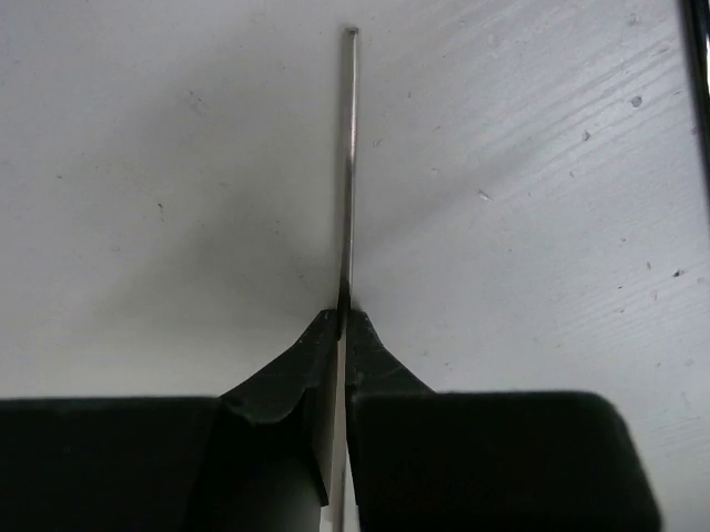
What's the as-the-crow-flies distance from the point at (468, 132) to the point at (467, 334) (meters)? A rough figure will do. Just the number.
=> 0.07
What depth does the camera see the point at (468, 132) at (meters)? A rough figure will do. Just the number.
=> 0.11
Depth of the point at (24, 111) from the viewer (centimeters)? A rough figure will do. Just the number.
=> 11
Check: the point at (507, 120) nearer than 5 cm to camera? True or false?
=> false
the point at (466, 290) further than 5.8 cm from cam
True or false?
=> true
